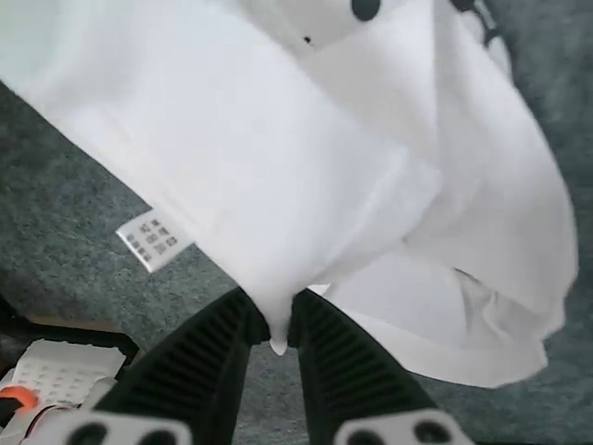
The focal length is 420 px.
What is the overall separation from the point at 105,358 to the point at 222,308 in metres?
0.17

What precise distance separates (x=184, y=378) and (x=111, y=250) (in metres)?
0.14

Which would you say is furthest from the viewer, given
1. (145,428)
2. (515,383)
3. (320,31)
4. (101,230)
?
(515,383)

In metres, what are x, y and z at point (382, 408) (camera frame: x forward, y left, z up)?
(0.083, -0.015, -0.037)

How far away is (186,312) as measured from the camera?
0.753ft

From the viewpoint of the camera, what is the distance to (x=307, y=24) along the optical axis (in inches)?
5.31

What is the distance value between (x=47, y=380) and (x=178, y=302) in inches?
3.96

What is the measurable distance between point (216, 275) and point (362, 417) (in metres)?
0.14

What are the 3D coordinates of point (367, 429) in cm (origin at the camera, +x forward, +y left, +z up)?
(7.3, -1.1, -3.6)

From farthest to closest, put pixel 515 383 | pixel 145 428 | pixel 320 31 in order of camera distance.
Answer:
pixel 515 383
pixel 320 31
pixel 145 428

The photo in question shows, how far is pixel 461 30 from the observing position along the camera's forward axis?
0.439ft

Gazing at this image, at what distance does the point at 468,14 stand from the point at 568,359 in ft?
0.60

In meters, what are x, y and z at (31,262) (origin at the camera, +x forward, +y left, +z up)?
(0.222, 0.145, -0.021)

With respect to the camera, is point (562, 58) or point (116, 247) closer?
point (562, 58)

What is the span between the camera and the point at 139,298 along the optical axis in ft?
0.74

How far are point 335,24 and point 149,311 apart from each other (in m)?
0.18

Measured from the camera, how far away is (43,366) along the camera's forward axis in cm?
24.3

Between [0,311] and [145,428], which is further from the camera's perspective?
[0,311]

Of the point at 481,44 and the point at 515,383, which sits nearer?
the point at 481,44

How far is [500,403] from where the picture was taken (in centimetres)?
24.2

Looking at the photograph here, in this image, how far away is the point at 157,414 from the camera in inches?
3.05

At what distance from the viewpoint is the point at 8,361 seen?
267 mm

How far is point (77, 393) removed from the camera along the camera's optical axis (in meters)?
0.25
